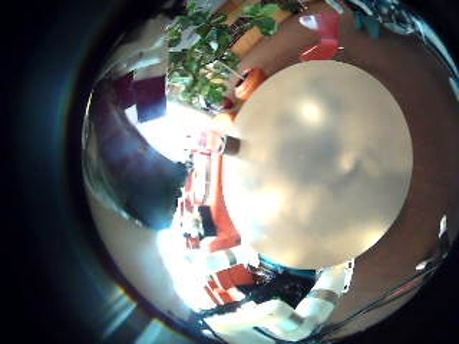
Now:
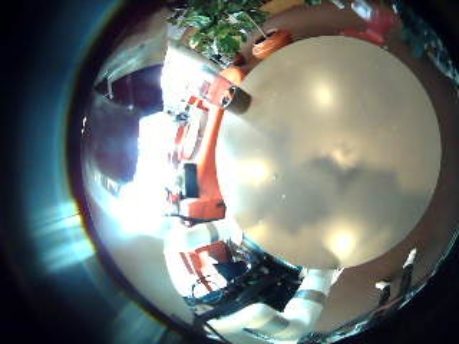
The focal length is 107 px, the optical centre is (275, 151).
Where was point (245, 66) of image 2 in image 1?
[234, 108]
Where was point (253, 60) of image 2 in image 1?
[239, 102]
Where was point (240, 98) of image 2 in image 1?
[230, 143]
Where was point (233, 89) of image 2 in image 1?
[223, 138]
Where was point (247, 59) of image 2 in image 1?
[234, 101]
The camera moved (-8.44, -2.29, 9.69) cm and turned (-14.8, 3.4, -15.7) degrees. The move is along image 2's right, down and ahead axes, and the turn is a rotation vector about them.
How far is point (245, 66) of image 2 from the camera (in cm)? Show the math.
Same point in image 1: (234, 108)
Lens distortion: too large to triangulate
Depth by eye ≈ 220.2 cm
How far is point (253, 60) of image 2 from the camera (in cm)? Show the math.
Same point in image 1: (239, 102)
Lens distortion: too large to triangulate
Depth by eye ≈ 209.9 cm
